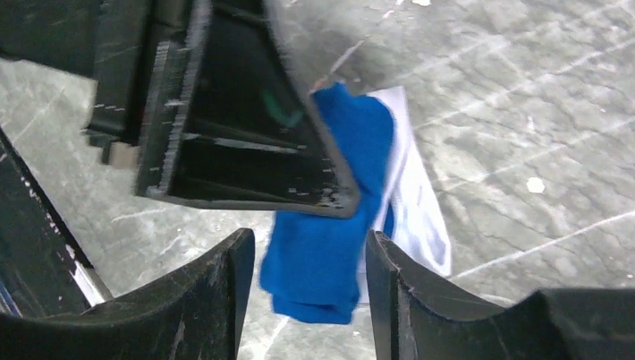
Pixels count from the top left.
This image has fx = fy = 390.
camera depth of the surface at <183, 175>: 14 cm
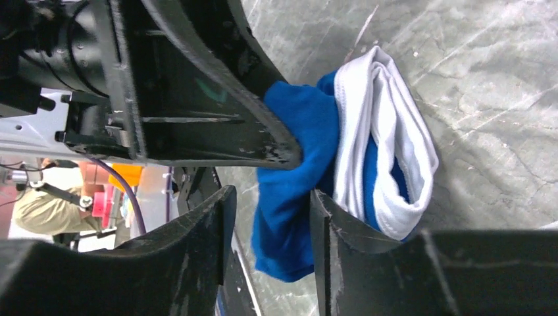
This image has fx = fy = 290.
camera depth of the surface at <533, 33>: 10 cm
